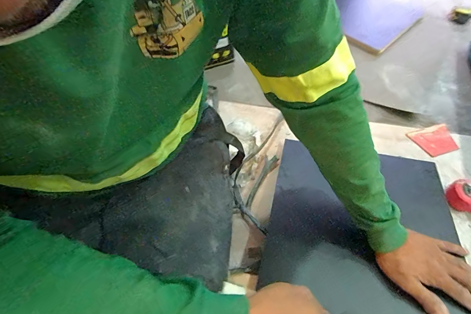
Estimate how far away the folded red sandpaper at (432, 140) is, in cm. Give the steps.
Endpoints: (406, 133), (459, 147)
Actual span ≈ 13.9 cm
Span in the image = √((459 − 406)² + (147 − 133)²) = 55 px
Focal length ≈ 270 px
Distance from the camera = focal length × actual span / span in the image = 270 × 13.9 / 55 = 68.2 cm
